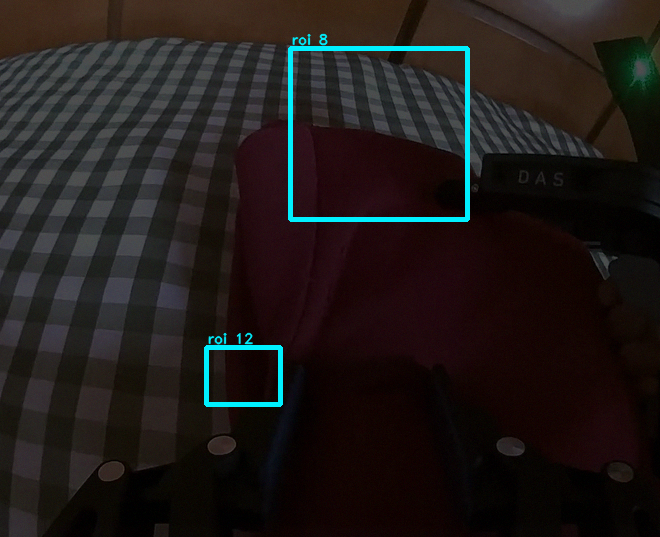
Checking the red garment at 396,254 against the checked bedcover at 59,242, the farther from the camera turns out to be the checked bedcover.
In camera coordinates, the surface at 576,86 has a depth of 0.48 meters.
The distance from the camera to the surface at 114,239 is 0.19 meters.
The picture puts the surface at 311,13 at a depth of 0.41 meters.
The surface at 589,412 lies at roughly 0.11 meters from the camera.
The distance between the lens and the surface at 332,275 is 0.13 meters.
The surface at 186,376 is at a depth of 0.15 meters.
